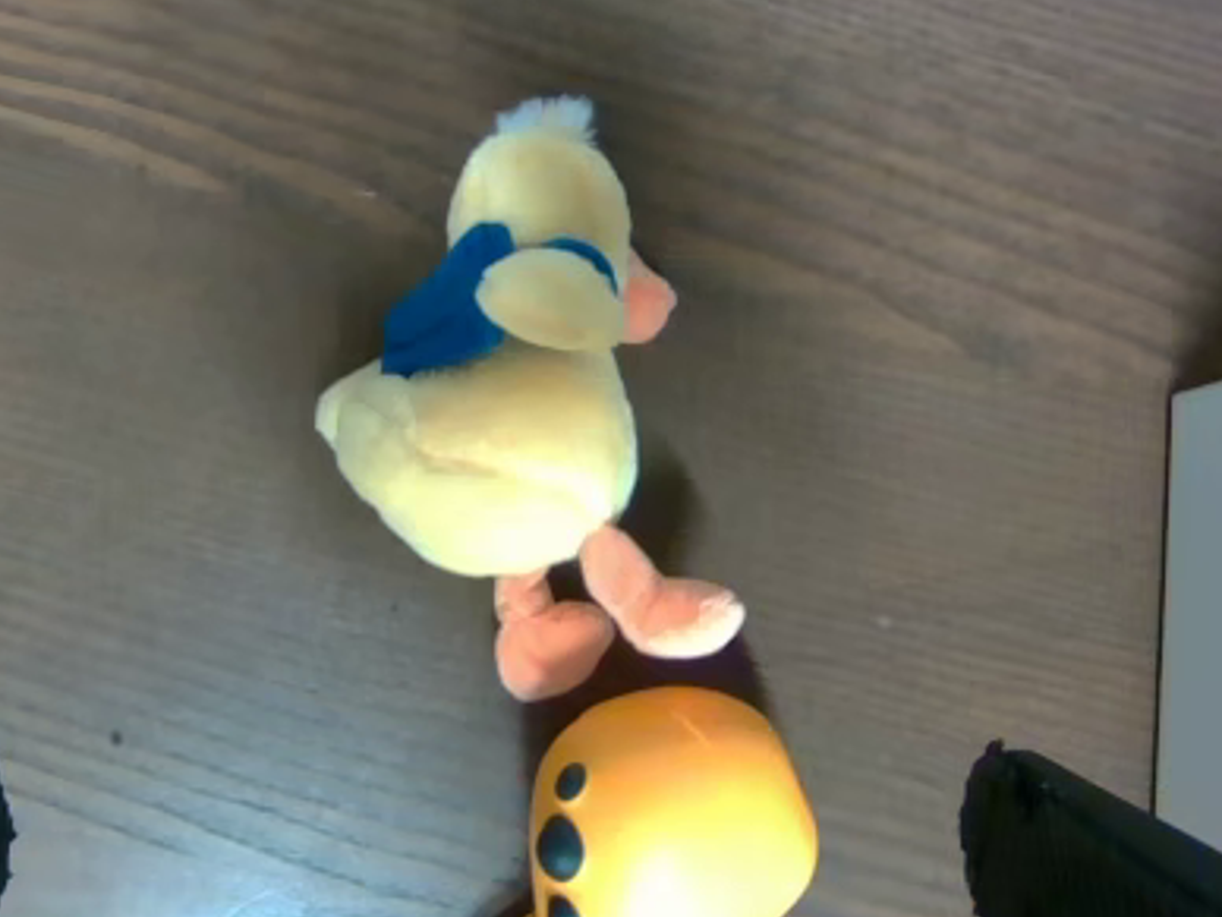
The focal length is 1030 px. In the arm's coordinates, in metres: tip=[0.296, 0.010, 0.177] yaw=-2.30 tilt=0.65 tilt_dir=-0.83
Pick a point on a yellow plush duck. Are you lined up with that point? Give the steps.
Yellow plush duck: pixel (477, 426)
Spot straight below the gripper: (414, 700)
Offset right in the picture ≈ 0.011 m
Offset up in the picture ≈ 0.062 m
Picture right, in the arm's axes = (cos(yaw), sin(yaw)) = (cos(-2.30), sin(-2.30)) = (-0.666, -0.746)
Picture up, in the arm's axes = (-sin(yaw), cos(yaw)) = (0.746, -0.666)
Move = offset right × picture right + offset up × picture up = 0.011 × (-0.666, -0.746) + 0.062 × (0.746, -0.666) = (0.039, -0.049) m
Target = tip + move = (0.296, 0.010) + (0.039, -0.049) = (0.335, -0.039) m
Length of the move = √(0.039² + (-0.049)²) = 0.063 m
Lined up (within 0.02 m)? 0.063 ≥ 0.02, so no
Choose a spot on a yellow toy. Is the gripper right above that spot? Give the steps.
Yellow toy: pixel (672, 849)
Spot straight below the gripper: (414, 700)
Offset right in the picture ≈ 0.054 m
Offset up in the picture ≈ -0.028 m
Picture right, in the arm's axes = (cos(yaw), sin(yaw)) = (cos(-2.30), sin(-2.30)) = (-0.666, -0.746)
Picture up, in the arm's axes = (-sin(yaw), cos(yaw)) = (0.746, -0.666)
Move = offset right × picture right + offset up × picture up = 0.054 × (-0.666, -0.746) + (-0.028) × (0.746, -0.666) = (-0.057, -0.022) m
Target = tip + move = (0.296, 0.010) + (-0.057, -0.022) = (0.239, -0.012) m
Length of the move = √((-0.057)² + (-0.022)²) = 0.061 m
Lined up (within 0.02 m)? 0.061 ≥ 0.02, so no
